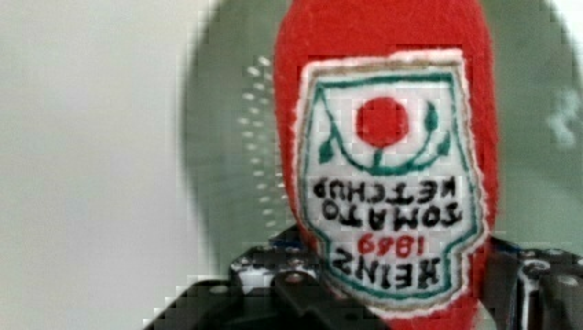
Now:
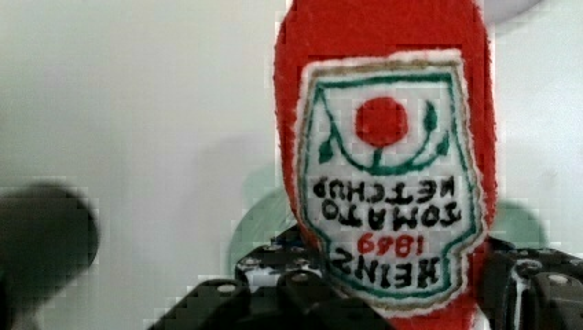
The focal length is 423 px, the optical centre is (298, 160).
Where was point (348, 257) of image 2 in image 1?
moved
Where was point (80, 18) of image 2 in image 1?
out of view
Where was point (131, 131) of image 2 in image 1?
out of view
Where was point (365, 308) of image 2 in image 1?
on the gripper
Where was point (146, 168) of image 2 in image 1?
out of view
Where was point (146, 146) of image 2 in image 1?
out of view
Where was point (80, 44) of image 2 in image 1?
out of view
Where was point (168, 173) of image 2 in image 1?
out of view
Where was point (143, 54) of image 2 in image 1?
out of view
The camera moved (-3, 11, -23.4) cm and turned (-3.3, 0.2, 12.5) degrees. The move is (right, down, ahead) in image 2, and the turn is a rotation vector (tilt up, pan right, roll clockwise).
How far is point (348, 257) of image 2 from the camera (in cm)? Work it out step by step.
Same point in image 1: it moved, so can't triangulate
Depth ≈ 12.4 cm
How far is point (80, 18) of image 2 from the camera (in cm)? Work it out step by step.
Same point in image 1: out of view, so can't triangulate
Depth ≈ 46.4 cm
